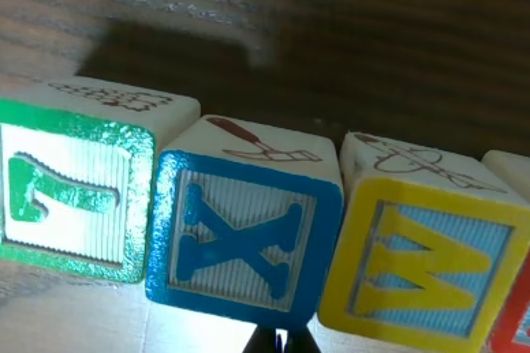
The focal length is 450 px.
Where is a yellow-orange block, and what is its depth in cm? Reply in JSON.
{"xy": [439, 229], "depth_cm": 7.1}
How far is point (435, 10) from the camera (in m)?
0.09
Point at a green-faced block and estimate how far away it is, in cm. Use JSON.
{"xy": [75, 131], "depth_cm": 6.9}
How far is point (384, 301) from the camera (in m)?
0.08
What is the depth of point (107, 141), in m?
0.07
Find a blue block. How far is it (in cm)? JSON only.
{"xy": [245, 217], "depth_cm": 7.1}
